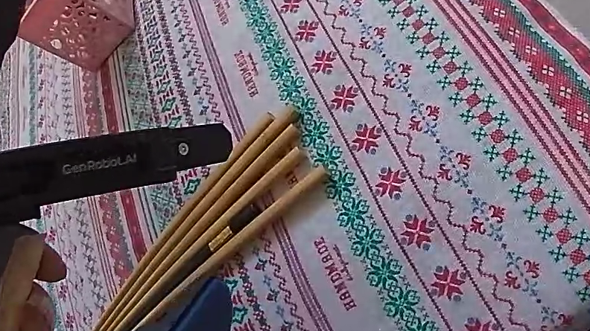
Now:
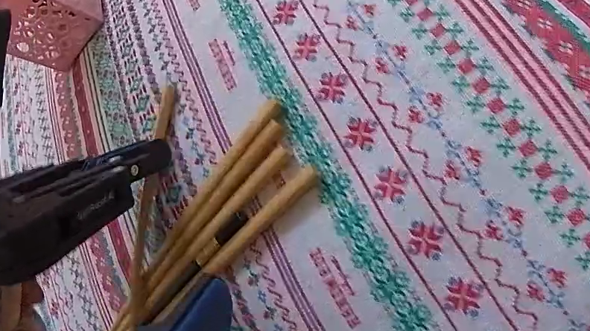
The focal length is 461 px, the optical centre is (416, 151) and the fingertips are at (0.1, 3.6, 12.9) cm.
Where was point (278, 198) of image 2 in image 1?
[289, 193]
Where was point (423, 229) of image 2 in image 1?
[416, 222]
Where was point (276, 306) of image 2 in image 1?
[279, 289]
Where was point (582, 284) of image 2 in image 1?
[554, 275]
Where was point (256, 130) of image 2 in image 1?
[273, 131]
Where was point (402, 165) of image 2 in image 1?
[401, 166]
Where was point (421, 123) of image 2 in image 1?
[419, 131]
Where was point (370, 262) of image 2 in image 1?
[368, 250]
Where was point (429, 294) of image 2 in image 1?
[418, 280]
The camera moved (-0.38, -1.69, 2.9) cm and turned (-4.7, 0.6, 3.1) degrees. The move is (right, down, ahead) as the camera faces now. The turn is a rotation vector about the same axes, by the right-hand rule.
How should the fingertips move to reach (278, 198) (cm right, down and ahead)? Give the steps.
Match in image 1: (289, 193)
Lens distortion: small
Corrected for the turn = (289, 193) rotated by (4.7, -0.6, -3.1) degrees = (286, 162)
Disparity in y = 162 - 198 = -36 px
Pixels from centre = 162 - 151 = 11 px
Depth = (focal length × move down - pixels from centre × move ahead) / disparity = (461 × (-1.69) - 11 × 2.9) / (-36) = (-779.09 - 31.9) / (-36) = -810.99 / (-36) = 22.5 cm
Right of the camera ≈ -7.0 cm
Down from the camera ≈ 2.4 cm
From the fingertips = (right, down, depth) - fingertips = (-7.0, 2.4, 22.5) - (0.1, 3.6, 12.9) = (-7.1, -1.2, 9.6) cm
Is that point where the fingertips would close? no
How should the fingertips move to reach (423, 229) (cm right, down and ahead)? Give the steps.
Match in image 1: (416, 222)
Lens distortion: small
Corrected for the turn = (416, 222) rotated by (4.7, -0.6, -3.1) degrees = (414, 184)
Disparity in y = 184 - 229 = -45 px
Pixels from centre = 184 - 151 = 33 px
Depth = (focal length × move down - pixels from centre × move ahead) / disparity = (461 × (-1.69) - 33 × 2.9) / (-45) = (-779.09 - 95.7) / (-45) = -874.79 / (-45) = 19.4 cm
Right of the camera = (x - centre x) × depth / focal length = (423 - 416) × 19.4 / 461 = 0.3 cm
Down from the camera = (y - centre y) × depth / focal length = (229 - 151) × 19.4 / 461 = 3.3 cm
From the fingertips = (right, down, depth) - fingertips = (0.3, 3.3, 19.4) - (0.1, 3.6, 12.9) = (0.2, -0.3, 6.5) cm
Is that point where the fingertips would close? no
